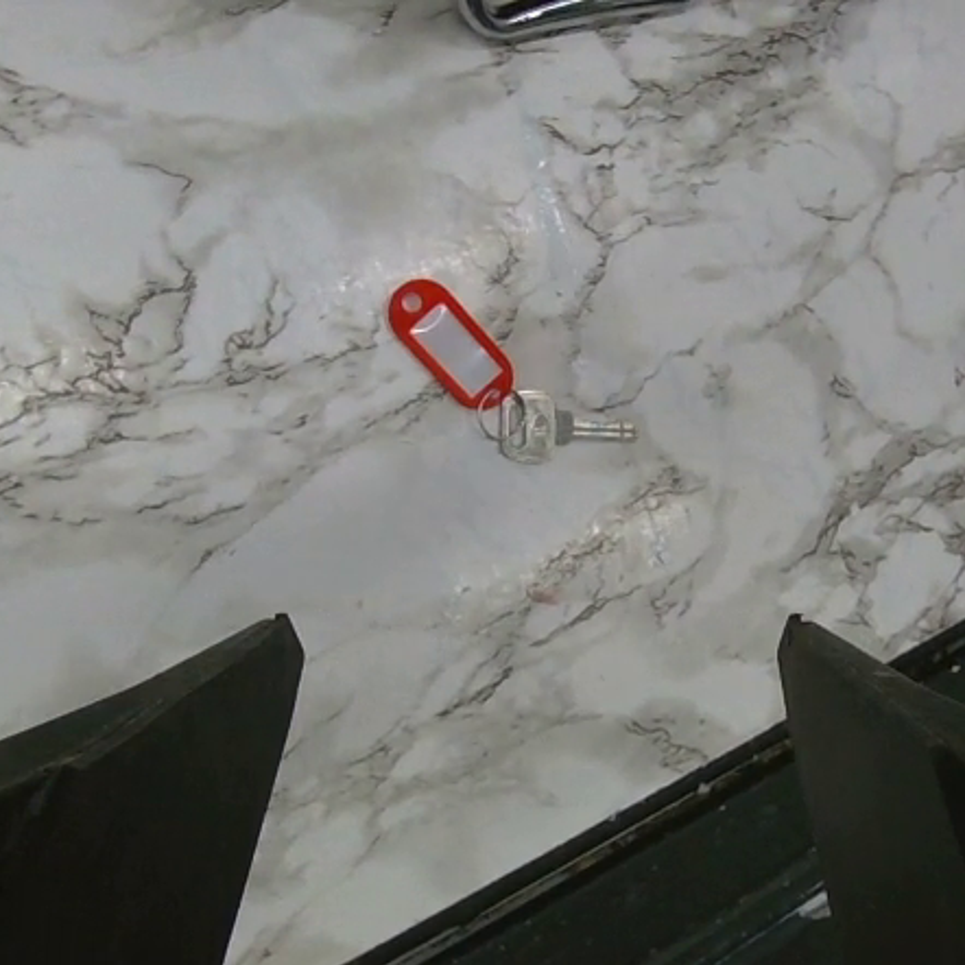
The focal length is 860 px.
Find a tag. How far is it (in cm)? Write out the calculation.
Pixel: (429, 322)
Edge pixels: (399, 288), (501, 398)
Apparent size = sqrt((501 - 399)**2 + (398 - 288)**2) = 150 px
Real size ~ 4.8 cm
Distance = focal length * real size / apparent size = 860 * 4.8 / 150 = 27.5 cm
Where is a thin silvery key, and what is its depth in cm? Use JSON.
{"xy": [535, 426], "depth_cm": 29.9}
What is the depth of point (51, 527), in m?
0.241
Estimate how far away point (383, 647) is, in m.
0.284
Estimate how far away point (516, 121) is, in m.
0.289
